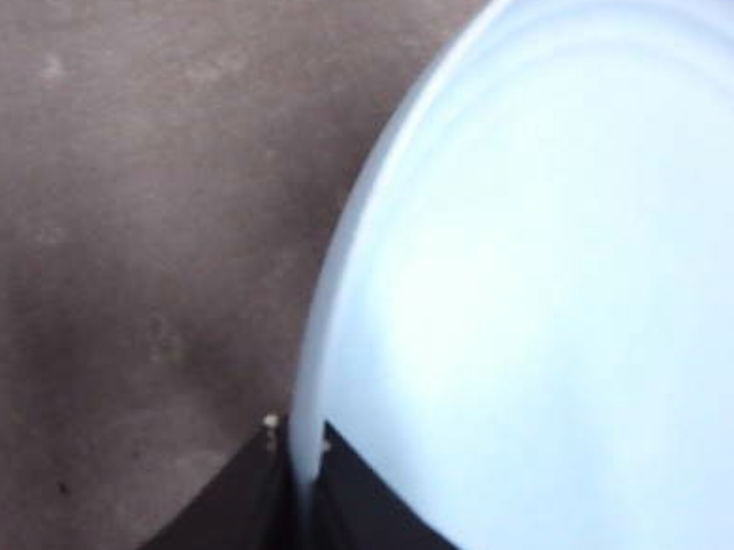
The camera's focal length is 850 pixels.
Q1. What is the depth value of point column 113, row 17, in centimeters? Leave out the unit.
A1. 42.3

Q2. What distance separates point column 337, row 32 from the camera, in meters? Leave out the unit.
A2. 0.448

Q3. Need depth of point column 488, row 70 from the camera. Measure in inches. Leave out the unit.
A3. 6.5

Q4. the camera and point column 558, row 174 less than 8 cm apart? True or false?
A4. False.

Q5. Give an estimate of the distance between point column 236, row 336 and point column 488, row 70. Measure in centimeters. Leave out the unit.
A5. 21.9

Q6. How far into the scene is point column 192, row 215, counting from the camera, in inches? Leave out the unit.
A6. 15.0

